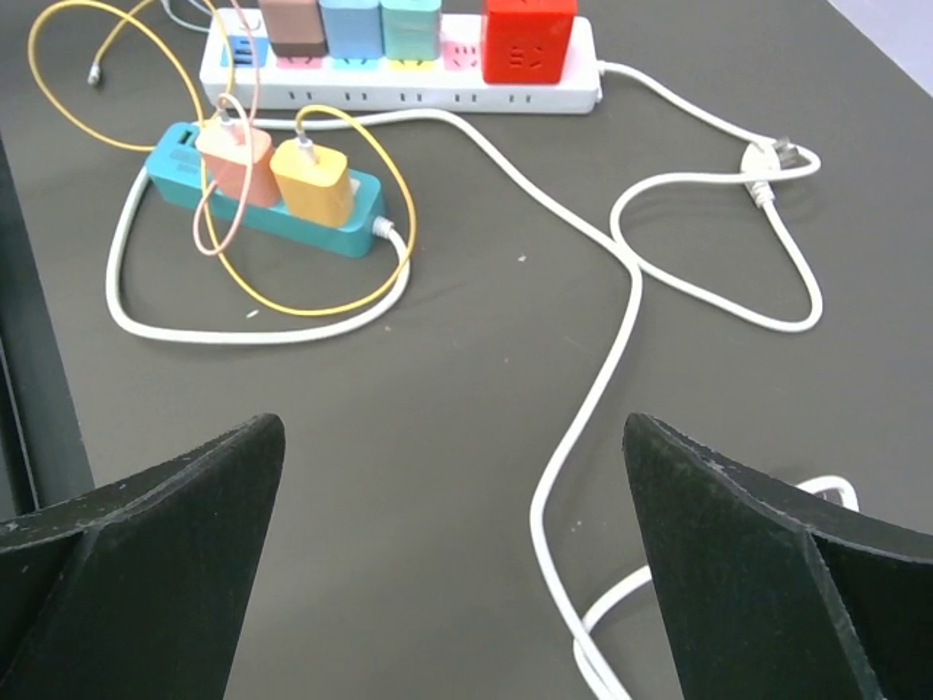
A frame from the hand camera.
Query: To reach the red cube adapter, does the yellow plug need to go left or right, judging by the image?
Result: Right.
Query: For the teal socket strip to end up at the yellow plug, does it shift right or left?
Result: Right.
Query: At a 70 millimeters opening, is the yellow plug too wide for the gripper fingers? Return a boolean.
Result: False
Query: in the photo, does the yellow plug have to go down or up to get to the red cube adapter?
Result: Up.
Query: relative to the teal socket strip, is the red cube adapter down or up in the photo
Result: Up.
